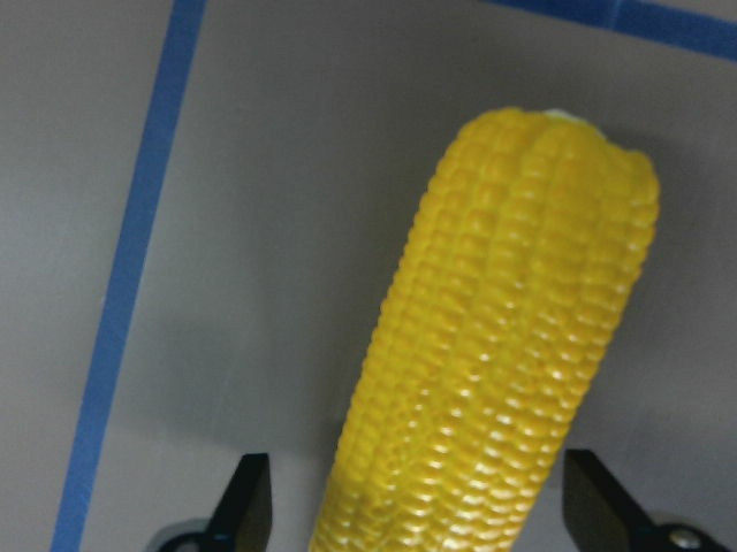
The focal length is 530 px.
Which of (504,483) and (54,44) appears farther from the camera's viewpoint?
(54,44)

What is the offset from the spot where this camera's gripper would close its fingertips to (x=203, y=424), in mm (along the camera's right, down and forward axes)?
(-64, -12, 3)

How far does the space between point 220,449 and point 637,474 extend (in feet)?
0.401

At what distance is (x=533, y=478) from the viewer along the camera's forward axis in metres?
0.115

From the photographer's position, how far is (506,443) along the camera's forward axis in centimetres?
11.0

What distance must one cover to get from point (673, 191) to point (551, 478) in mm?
87

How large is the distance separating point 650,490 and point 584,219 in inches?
3.66

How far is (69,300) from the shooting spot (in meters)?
0.166

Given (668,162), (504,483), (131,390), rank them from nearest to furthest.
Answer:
(504,483) < (668,162) < (131,390)

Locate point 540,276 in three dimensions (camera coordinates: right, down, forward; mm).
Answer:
(33, 0, 106)

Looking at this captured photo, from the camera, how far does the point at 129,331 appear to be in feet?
0.539

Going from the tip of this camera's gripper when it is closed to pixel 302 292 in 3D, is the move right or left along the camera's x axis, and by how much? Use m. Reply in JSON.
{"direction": "left", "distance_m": 0.033}

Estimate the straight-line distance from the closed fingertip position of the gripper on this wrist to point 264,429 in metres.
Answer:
0.046

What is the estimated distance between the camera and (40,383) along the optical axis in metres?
0.169

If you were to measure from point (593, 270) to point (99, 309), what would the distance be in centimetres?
14.2

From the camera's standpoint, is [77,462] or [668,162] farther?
[77,462]

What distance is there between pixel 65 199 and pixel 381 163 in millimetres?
98

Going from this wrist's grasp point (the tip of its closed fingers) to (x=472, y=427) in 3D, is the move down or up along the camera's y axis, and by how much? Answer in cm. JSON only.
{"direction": "up", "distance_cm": 2.7}

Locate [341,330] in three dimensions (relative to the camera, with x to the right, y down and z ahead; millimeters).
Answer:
(-9, 16, 157)

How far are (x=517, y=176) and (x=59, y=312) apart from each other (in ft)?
0.472

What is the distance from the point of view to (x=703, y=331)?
0.478 ft

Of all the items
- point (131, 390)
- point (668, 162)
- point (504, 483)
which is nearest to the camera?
point (504, 483)

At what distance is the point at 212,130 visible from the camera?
157mm

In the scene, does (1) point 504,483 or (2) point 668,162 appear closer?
(1) point 504,483

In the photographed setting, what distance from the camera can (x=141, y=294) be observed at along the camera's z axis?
6.41 inches

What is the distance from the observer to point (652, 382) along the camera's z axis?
14.8cm

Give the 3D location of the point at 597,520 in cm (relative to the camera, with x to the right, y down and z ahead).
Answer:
(5.0, 5.5, 11.8)
